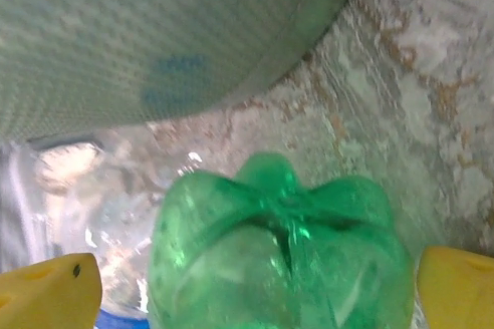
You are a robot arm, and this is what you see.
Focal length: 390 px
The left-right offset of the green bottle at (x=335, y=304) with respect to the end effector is 1.4 cm to the right.
